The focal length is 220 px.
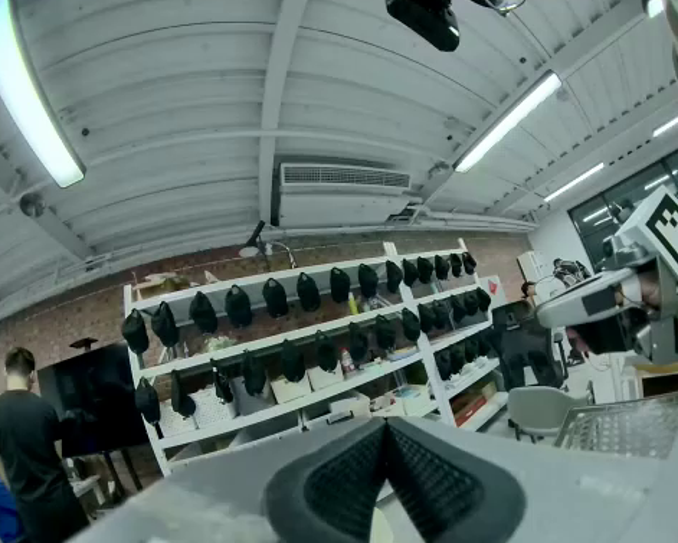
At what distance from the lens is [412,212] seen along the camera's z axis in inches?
98.12

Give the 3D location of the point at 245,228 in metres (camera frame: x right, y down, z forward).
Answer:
(-0.920, -0.434, 2.123)

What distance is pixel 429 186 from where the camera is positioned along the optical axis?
8.003 ft

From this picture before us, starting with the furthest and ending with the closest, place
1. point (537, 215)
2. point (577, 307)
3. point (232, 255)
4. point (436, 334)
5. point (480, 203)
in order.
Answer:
1. point (537, 215)
2. point (480, 203)
3. point (232, 255)
4. point (436, 334)
5. point (577, 307)

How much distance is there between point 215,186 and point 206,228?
63.2 cm

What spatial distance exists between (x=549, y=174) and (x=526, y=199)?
0.793 m

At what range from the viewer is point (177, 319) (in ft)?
5.180

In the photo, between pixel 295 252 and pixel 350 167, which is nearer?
pixel 350 167

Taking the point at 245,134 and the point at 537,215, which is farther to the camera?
the point at 537,215

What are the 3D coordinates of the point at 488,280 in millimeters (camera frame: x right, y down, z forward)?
(1624, 53, 2033)

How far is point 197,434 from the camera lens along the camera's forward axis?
3.184 ft

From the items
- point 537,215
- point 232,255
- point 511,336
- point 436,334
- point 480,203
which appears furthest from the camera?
point 537,215

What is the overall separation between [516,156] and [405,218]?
5.396 feet

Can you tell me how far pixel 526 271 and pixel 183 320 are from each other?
488.4cm

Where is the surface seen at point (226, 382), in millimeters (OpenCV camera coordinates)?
(-672, 615, 1116)

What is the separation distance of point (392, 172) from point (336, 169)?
0.551 meters

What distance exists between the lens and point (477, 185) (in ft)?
8.423

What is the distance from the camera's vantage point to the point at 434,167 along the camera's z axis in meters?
1.754

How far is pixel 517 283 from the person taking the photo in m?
3.010

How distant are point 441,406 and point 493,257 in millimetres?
2807

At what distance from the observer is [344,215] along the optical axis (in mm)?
2236

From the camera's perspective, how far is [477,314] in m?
1.856

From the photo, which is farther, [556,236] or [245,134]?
[556,236]
